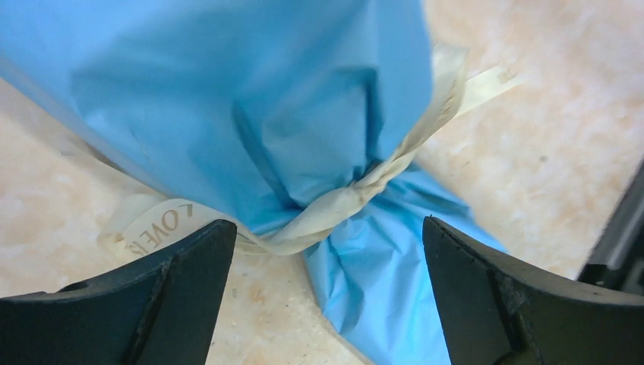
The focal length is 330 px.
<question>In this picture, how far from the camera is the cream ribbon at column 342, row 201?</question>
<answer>18.9 centimeters</answer>
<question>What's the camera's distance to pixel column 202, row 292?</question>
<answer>11.2 centimeters</answer>
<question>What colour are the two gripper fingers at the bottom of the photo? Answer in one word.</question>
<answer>Black</answer>
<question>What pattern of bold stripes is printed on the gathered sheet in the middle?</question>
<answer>It has no stripes; it's plain blue.</answer>
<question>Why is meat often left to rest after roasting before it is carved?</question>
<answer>Resting helps the meat keep its juices when it is cut.</answer>
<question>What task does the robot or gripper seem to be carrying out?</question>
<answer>It seems to be tying or adjusting a ribbon around a gathered sheet of material.</answer>
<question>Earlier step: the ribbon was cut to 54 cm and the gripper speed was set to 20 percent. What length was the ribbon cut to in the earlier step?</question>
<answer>54 cm</answer>
